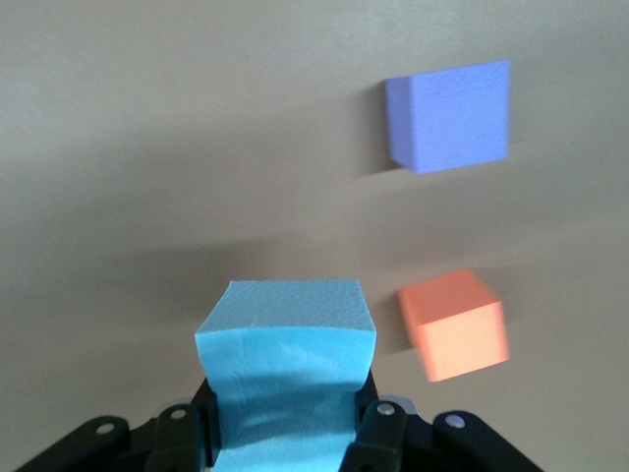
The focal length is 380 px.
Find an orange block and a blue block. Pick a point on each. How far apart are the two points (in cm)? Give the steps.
Orange block: pixel (453, 315), depth ≈ 29.1 cm
Blue block: pixel (448, 115), depth ≈ 23.1 cm
Difference in the image plane ≈ 13.6 cm
Depth difference = 29.1 − 23.1 = 6.0 cm
Distance = √(difference in the image plane² + depth difference²) = √(13.6² + 6.0²) = 14.9 cm
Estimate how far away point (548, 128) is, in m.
0.300
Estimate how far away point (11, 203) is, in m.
0.288
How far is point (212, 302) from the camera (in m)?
0.334
